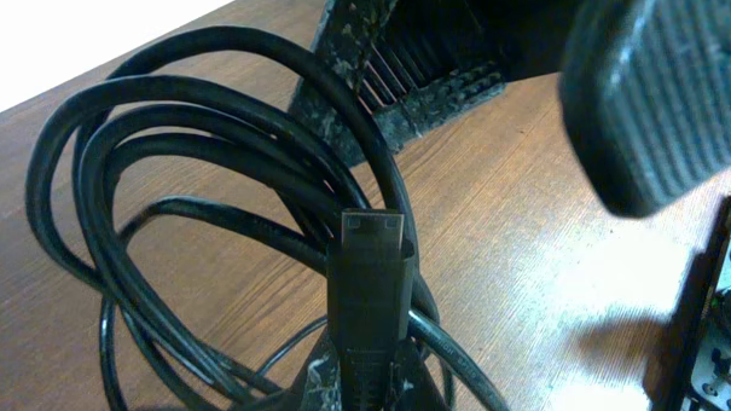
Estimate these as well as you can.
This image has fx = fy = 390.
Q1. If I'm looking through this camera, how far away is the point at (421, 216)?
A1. 44 cm.

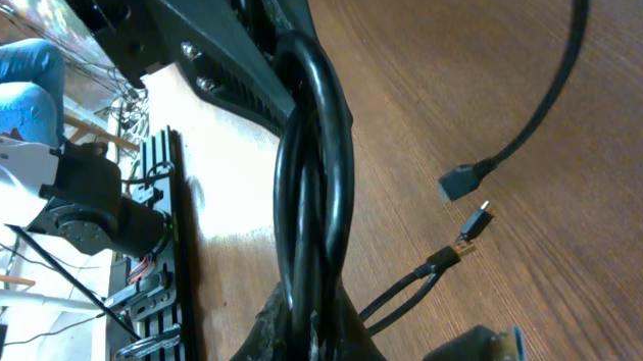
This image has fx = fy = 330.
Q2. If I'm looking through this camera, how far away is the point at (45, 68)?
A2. 146 cm.

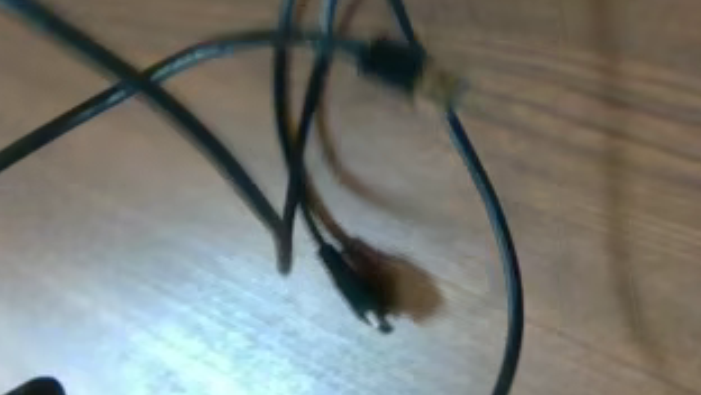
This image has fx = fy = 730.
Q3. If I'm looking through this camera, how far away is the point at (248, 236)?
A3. 39 cm.

